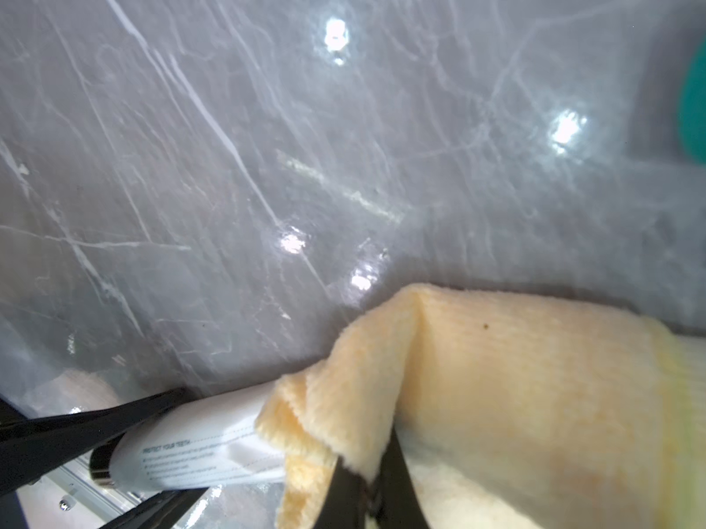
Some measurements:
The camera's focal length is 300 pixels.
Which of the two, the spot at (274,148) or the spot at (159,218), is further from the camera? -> spot at (159,218)
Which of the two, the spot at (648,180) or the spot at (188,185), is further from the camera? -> spot at (188,185)
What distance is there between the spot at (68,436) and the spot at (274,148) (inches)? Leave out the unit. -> 5.1
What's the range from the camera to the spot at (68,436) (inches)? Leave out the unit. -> 4.7
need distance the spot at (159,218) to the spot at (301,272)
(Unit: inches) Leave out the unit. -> 2.5
